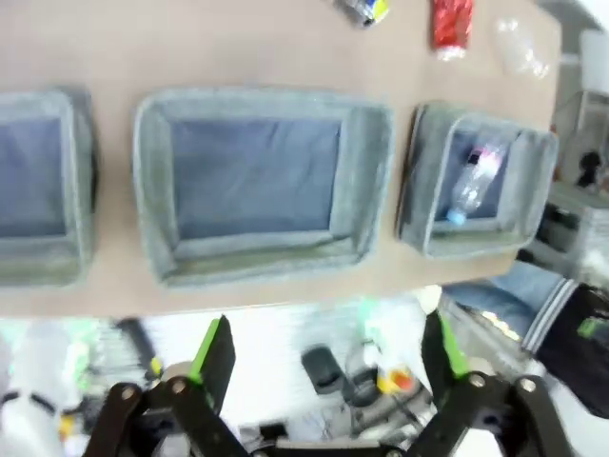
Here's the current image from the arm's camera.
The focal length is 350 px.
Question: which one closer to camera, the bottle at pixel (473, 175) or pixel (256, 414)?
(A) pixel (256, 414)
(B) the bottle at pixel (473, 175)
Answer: B

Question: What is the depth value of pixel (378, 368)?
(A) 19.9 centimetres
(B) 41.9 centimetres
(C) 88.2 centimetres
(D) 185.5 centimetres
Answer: C

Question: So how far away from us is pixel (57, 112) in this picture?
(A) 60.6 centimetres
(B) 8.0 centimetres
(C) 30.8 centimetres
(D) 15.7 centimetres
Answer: C

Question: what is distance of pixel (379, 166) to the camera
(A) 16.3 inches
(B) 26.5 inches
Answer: A

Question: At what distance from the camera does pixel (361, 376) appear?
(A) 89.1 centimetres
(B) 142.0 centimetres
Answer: A

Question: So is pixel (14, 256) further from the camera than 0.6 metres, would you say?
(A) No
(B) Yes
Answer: A

